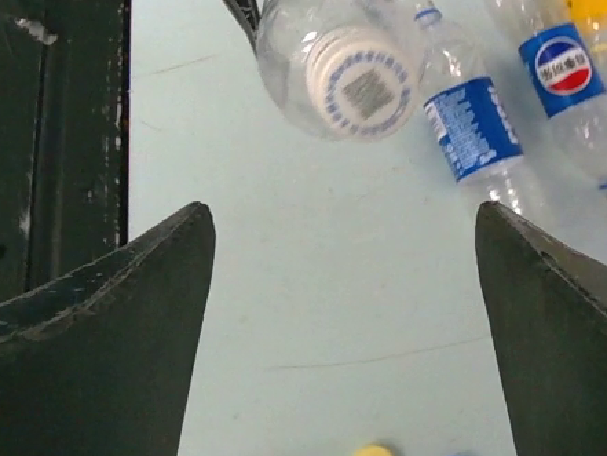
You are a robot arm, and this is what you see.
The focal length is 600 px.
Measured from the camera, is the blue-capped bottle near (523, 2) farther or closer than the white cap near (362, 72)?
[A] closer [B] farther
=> B
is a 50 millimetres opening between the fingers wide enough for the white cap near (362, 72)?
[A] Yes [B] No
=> A
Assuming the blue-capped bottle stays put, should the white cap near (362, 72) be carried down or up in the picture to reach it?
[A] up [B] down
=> A
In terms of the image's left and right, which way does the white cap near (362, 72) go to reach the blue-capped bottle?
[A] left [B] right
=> B
